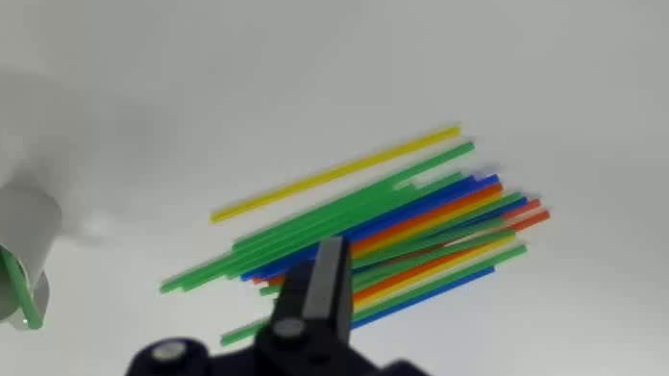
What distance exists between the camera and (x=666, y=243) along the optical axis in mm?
651

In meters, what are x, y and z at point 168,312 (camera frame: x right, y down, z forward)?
(-0.165, 0.125, 0.683)

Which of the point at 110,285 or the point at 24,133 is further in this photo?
the point at 110,285

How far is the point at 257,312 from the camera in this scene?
2.247ft

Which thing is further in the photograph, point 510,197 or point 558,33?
point 510,197

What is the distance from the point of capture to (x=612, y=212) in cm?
63.5

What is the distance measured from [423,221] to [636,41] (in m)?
0.256

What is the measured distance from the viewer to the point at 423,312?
2.256 ft

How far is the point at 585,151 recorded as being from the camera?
0.607 metres

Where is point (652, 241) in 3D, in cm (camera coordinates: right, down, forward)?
(32.7, 5.6, 65.0)

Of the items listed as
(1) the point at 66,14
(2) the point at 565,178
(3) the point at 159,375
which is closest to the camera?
(3) the point at 159,375

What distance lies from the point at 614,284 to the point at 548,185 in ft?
0.482

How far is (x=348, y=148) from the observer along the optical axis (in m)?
0.606

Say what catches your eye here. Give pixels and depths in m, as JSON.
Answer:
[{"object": "white mug", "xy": [29, 220], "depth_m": 0.569}, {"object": "white table", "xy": [609, 27], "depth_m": 0.556}]

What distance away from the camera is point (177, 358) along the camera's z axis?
0.107 m

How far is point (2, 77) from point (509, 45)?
43.0cm

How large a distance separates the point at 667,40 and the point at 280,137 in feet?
1.175

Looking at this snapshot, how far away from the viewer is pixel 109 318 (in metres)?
0.686
